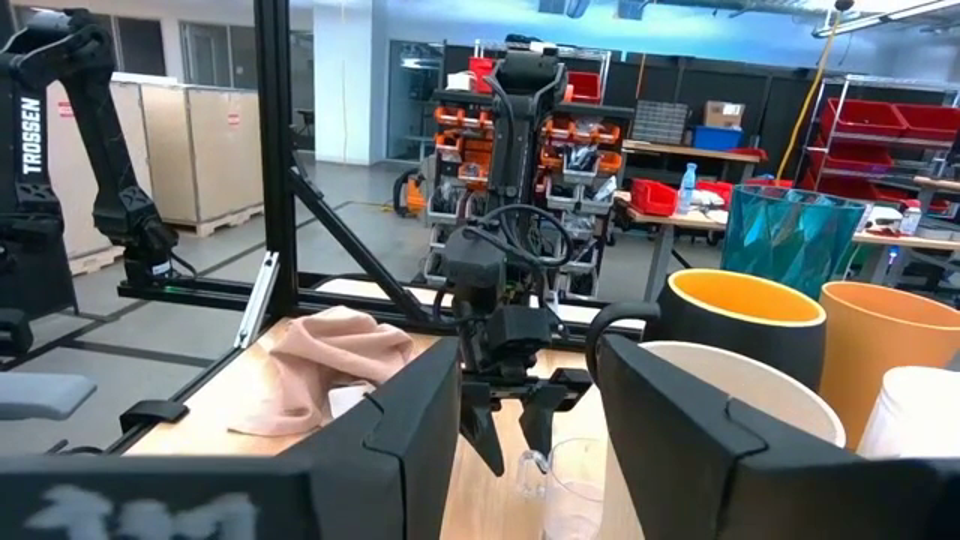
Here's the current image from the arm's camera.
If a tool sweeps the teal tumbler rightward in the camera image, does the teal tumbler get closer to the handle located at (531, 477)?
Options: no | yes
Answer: no
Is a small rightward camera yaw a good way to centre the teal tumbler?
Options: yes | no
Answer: yes
